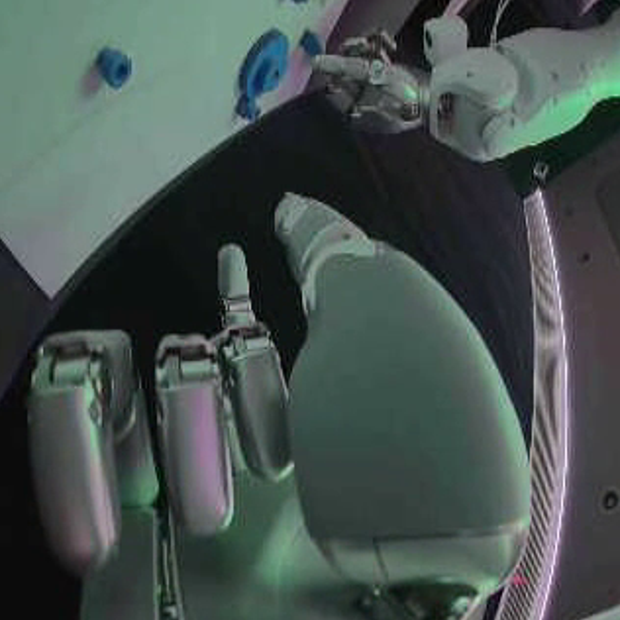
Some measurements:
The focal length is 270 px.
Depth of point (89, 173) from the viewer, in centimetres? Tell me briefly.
From where the picture was taken, point (89, 173) is about 12.3 cm away.
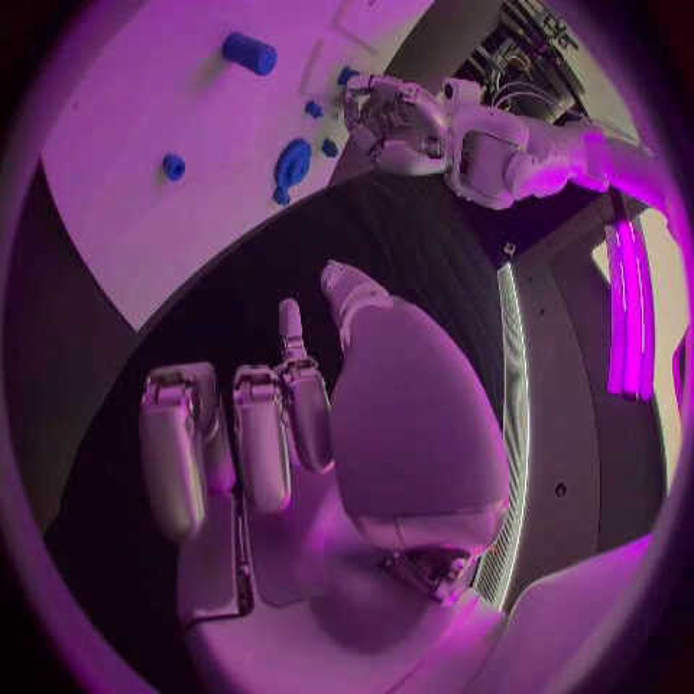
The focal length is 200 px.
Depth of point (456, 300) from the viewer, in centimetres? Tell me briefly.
From where the picture was taken, point (456, 300) is about 122.2 cm away.
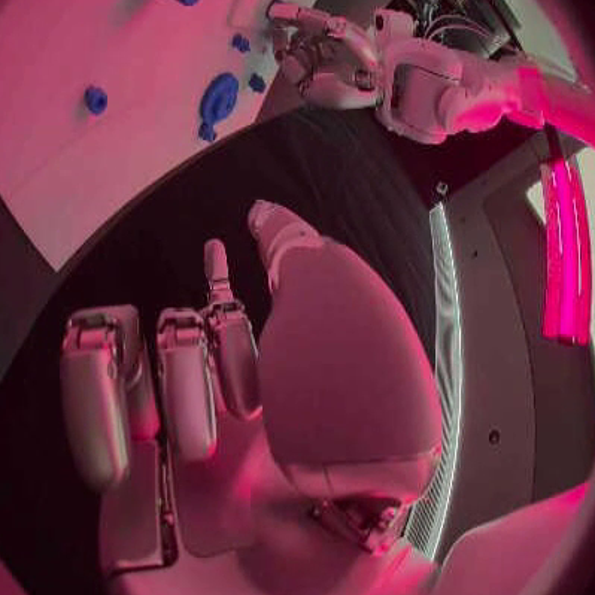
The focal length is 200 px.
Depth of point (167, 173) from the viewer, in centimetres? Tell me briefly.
From where the picture was taken, point (167, 173) is about 22.1 cm away.
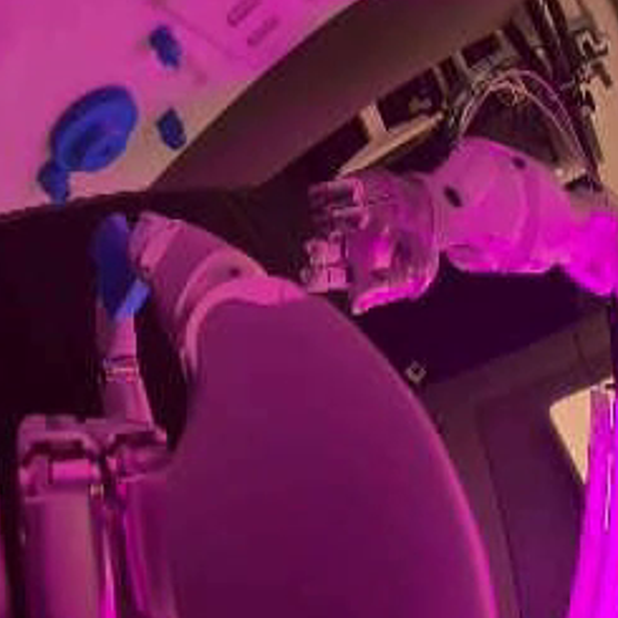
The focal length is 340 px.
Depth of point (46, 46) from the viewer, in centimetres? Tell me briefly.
From where the picture was taken, point (46, 46) is about 10.8 cm away.
